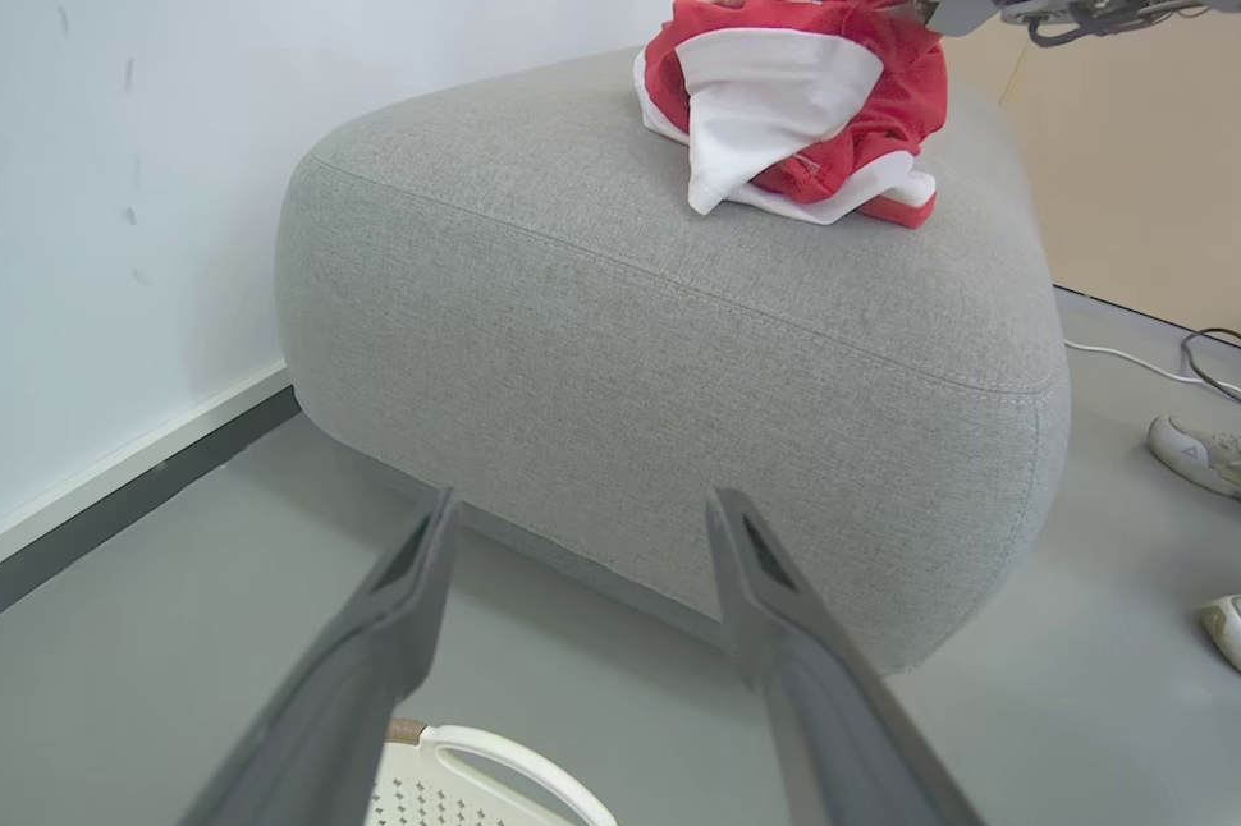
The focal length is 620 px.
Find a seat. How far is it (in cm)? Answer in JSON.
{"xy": [655, 358], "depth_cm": 36.1}
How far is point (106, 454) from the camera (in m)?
0.53
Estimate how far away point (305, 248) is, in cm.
43.0
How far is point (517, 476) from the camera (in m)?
0.44
